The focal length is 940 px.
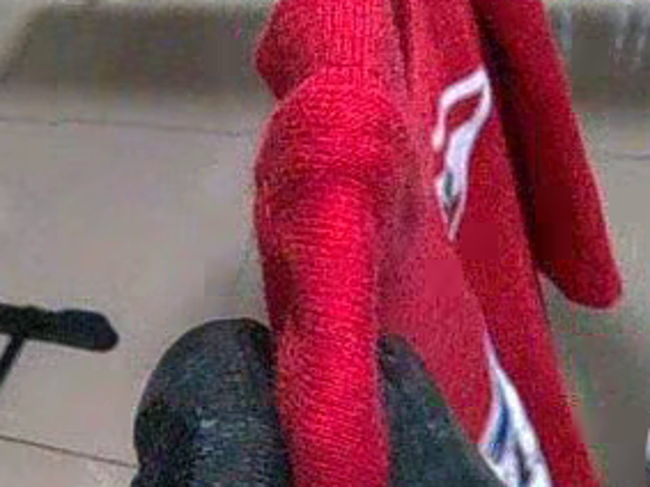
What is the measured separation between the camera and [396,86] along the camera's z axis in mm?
84

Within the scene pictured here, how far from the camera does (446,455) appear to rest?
0.068 metres

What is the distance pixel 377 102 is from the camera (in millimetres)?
76

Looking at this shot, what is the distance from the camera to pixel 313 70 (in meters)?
0.082

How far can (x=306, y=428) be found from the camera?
2.52 inches

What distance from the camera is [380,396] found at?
7.0cm

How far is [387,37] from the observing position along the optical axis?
0.294ft

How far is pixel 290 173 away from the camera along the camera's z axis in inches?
2.96
